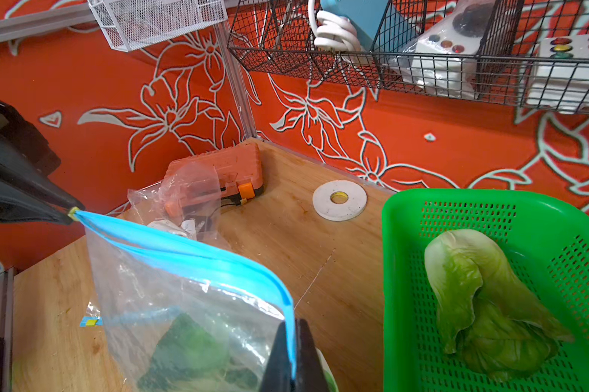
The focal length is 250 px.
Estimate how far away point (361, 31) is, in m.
0.326
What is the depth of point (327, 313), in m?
0.404
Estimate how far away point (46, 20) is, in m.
0.510
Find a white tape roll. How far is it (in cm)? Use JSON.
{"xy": [337, 212], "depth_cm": 55.3}
